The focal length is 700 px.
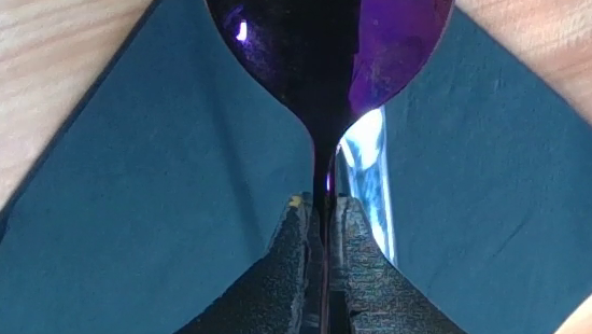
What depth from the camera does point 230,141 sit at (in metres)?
0.18

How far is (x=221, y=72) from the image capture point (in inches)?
6.77

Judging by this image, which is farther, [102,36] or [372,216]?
[372,216]

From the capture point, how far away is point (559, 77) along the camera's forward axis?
0.677 ft

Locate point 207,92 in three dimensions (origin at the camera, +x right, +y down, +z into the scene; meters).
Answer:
(-0.022, -0.019, 0.174)

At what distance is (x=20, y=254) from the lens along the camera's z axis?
183 mm

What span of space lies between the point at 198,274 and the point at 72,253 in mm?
35

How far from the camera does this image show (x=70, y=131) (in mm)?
169

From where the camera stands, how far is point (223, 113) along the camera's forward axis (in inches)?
7.00

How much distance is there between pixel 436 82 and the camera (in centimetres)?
19.2

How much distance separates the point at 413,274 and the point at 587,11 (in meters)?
0.10

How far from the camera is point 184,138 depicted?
0.18 m

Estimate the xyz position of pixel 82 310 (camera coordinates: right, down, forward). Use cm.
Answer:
(-5.8, 3.9, 19.8)

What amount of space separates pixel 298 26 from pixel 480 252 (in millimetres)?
140

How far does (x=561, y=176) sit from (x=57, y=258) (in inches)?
6.12

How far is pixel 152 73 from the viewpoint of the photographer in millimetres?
167

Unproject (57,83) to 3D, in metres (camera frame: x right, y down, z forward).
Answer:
(-0.055, -0.019, 0.162)

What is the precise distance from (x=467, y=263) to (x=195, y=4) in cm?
12.9

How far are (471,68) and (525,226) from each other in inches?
2.70
